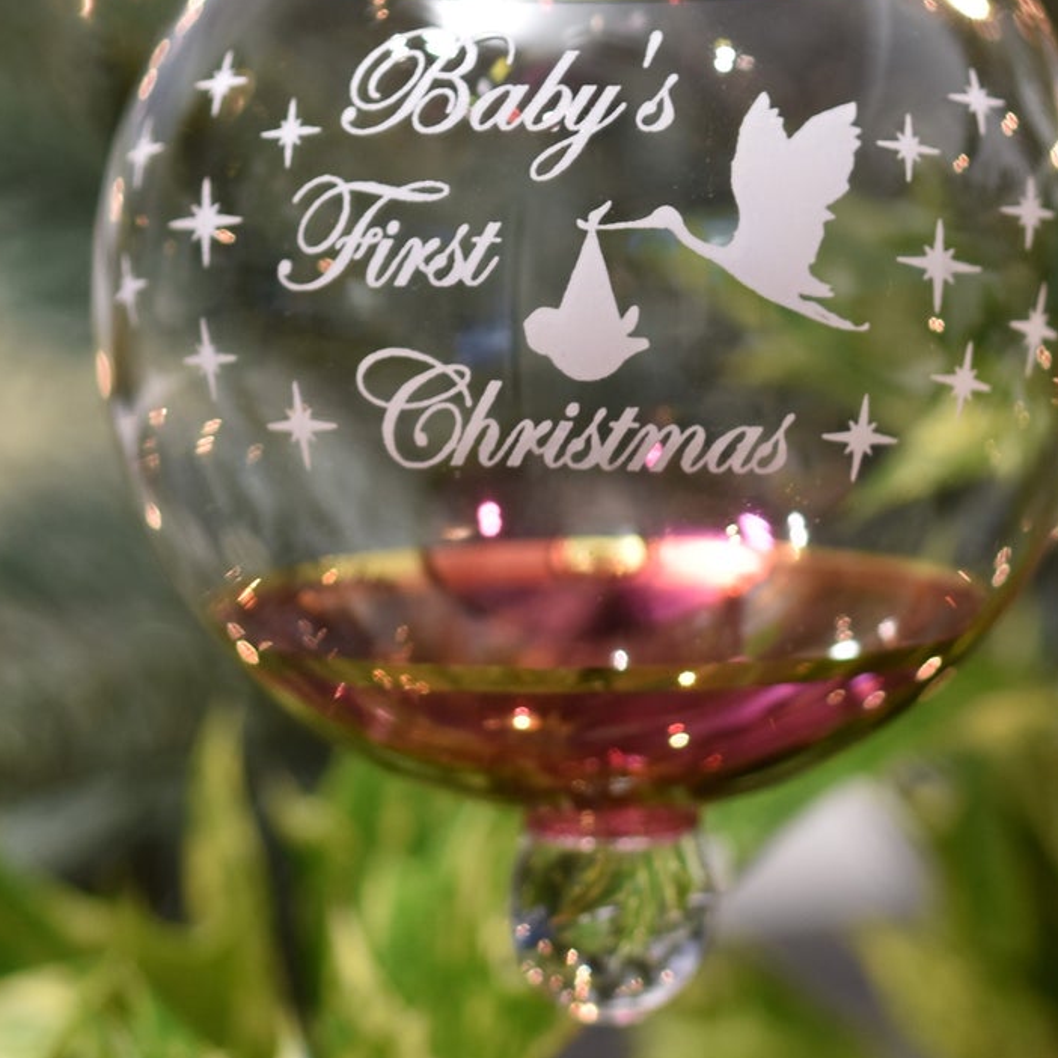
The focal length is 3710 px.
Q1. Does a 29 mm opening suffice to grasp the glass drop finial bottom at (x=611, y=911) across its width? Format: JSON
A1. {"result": true}

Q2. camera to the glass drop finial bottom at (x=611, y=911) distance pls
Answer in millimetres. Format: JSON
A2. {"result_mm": 301}

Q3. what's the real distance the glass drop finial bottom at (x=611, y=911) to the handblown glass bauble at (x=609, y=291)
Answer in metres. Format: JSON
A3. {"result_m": 0.060}

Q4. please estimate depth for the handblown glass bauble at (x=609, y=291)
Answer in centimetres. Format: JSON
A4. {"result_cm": 27.1}

